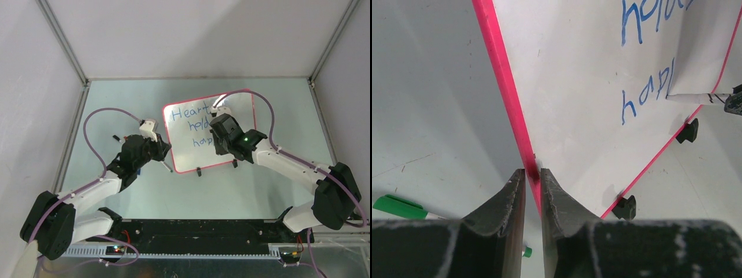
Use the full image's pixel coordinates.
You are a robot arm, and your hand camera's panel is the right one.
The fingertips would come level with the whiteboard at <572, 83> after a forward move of three centimetres.
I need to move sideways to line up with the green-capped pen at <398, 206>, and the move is twelve centimetres left.
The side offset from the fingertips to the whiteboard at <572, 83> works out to two centimetres right.
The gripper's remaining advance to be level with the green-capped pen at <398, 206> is two centimetres.
